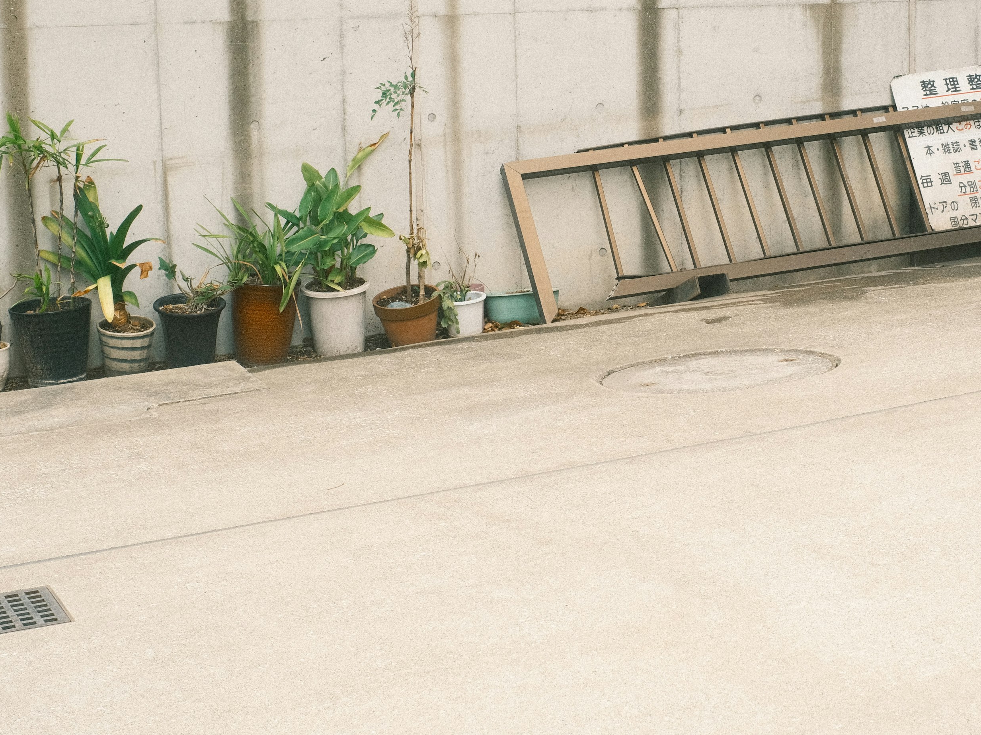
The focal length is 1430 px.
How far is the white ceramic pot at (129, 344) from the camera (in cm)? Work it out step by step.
Endpoints: (131, 315), (131, 374)
Physical span ≈ 26.9 cm
Span in pixels = 374 - 315 = 59 px
Depth = focal length · physical span / span in pixels = 1430 · 26.9 / 59 = 652.0 cm
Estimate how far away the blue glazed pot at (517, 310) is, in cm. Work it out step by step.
Endpoints: (485, 308), (539, 309)
Physical span ≈ 28.3 cm
Span in pixels = √((539 - 485)² + (309 - 308)²) = 54 px
Depth = focal length · physical span / span in pixels = 1430 · 28.3 / 54 = 749.4 cm
